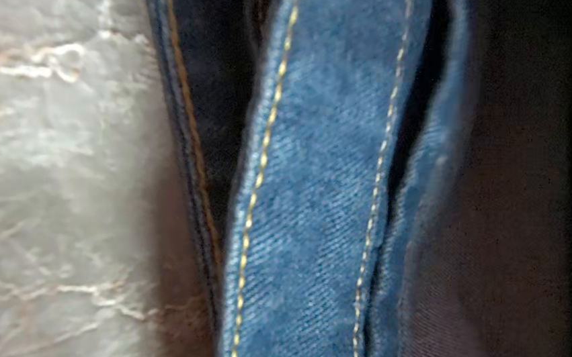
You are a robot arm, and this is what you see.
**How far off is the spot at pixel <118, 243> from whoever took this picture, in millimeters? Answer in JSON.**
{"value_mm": 81}

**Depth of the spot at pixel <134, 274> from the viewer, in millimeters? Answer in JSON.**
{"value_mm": 83}

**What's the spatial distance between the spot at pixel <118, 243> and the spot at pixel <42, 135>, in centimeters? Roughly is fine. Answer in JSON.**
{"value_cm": 2}

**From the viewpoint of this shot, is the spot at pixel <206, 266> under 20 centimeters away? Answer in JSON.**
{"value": true}

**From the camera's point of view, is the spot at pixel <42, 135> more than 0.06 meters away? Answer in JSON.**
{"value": true}

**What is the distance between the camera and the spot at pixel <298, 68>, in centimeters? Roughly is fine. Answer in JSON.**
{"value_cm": 8}

